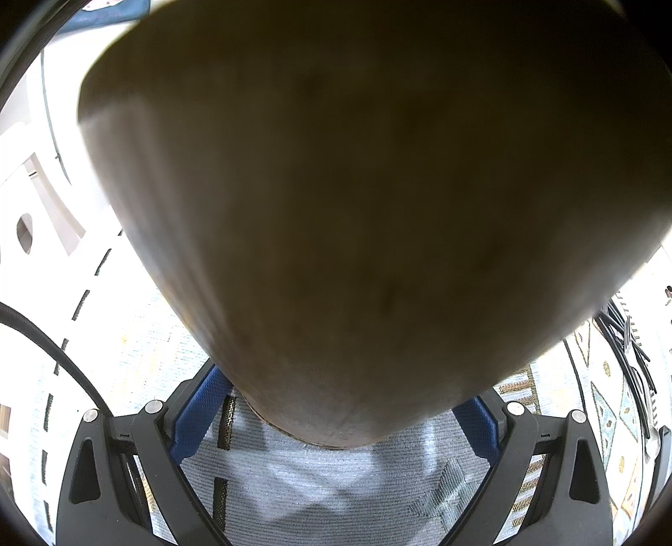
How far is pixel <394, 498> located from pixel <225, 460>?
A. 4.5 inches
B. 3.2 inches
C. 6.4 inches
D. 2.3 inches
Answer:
B
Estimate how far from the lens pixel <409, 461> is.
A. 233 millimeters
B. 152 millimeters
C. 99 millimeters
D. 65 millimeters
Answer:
C
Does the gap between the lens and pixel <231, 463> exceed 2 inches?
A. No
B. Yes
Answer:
B
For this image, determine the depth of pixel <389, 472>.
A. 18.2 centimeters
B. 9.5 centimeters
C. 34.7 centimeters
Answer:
B
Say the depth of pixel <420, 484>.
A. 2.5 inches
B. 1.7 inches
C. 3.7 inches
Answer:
C
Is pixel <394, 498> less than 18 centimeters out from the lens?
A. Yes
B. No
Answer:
A
